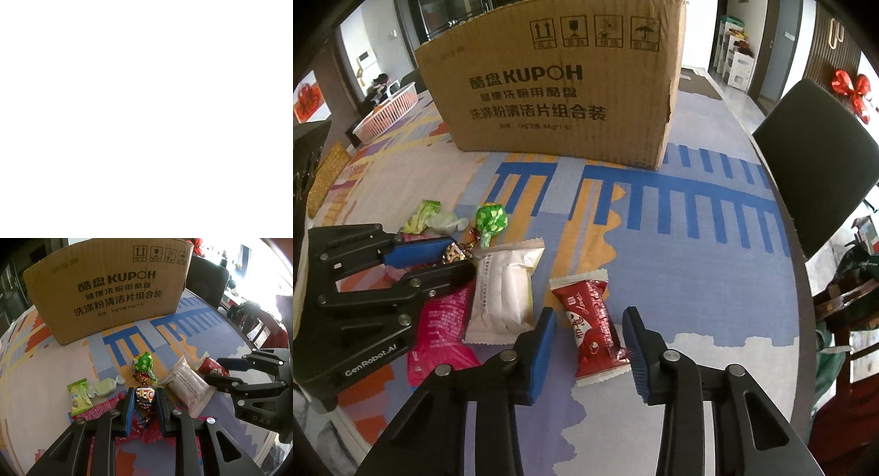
Relative to the camera, the colourful patterned cloth near (677, 257) sits at a depth of 14 cm.
Along the optical axis, the pink packet near (443, 322) lies beyond the surface at (639, 379) by 3 cm.
In camera coordinates, the white packet near (505, 289) has a depth of 11 cm.
